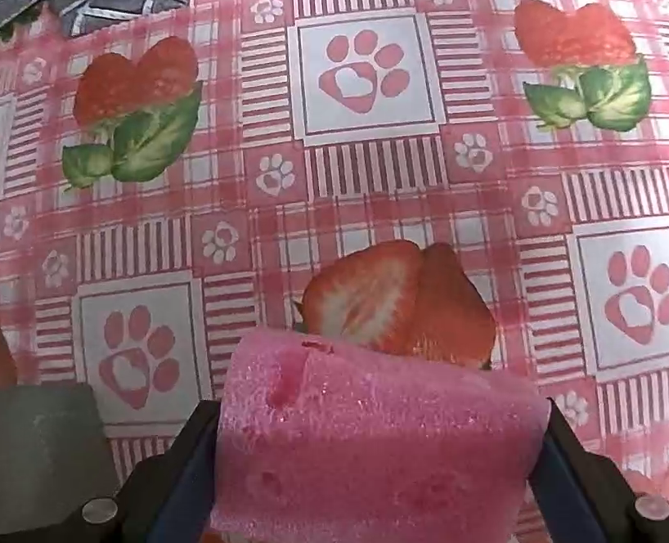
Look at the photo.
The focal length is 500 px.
Operator: Where along the depth axis is the point at (198, 195), counting from the camera?
A. 23 cm
B. 43 cm
Robot: A
Operator: Am I right that the point at (296, 451) is closer to the camera than the point at (443, 82), or not?
A. No
B. Yes
Robot: B
Operator: Range to the point at (569, 386)?
A. 40 cm
B. 78 cm
C. 21 cm
Robot: C
Operator: What is the depth value of the point at (6, 343)?
A. 23 cm
B. 49 cm
Robot: A
Operator: What depth does the camera see the point at (175, 346) at?
A. 22 cm
B. 39 cm
C. 13 cm
Robot: A
Operator: Tell me the distance between the camera and the point at (193, 334).
A. 14 cm
B. 22 cm
Robot: B
